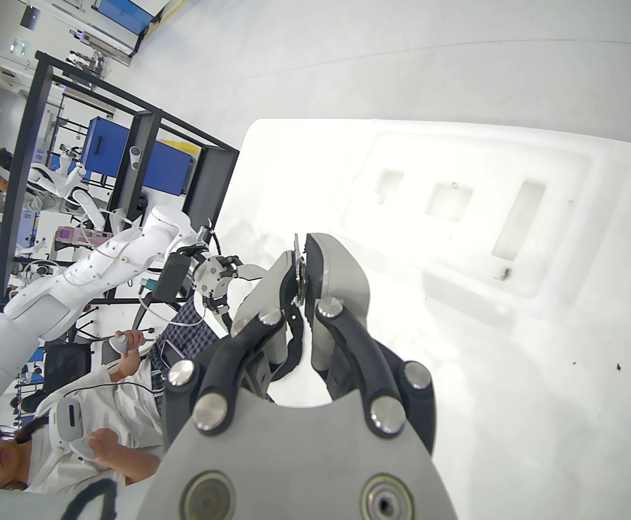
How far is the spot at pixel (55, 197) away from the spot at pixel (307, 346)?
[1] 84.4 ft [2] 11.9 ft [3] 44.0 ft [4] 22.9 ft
[2]
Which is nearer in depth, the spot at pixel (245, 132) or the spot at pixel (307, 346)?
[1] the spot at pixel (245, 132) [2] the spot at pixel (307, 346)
[2]
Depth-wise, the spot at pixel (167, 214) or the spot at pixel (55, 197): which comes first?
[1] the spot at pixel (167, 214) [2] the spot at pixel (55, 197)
[1]
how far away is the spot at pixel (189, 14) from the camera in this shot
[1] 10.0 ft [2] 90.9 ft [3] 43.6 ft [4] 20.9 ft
[1]
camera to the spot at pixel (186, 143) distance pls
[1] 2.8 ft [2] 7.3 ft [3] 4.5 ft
[2]
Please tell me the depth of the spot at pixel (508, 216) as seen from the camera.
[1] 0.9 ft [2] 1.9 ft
[1]
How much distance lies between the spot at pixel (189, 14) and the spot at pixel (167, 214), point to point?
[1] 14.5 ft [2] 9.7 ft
[1]
